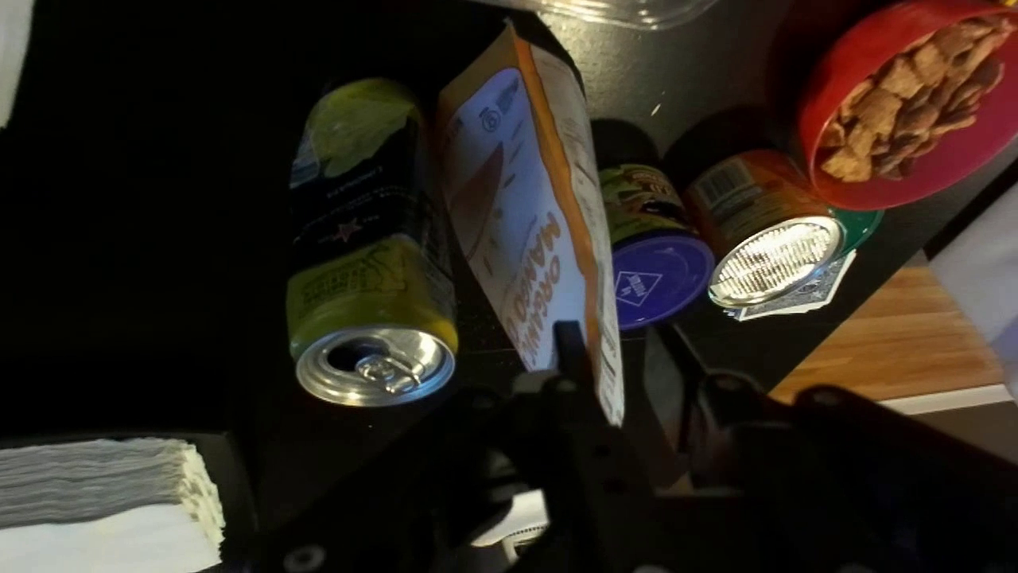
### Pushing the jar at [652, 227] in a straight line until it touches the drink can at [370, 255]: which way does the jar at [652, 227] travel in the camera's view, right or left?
Left

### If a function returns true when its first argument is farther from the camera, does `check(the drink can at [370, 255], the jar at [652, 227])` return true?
No

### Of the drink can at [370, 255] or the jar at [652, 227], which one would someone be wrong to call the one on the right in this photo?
The drink can

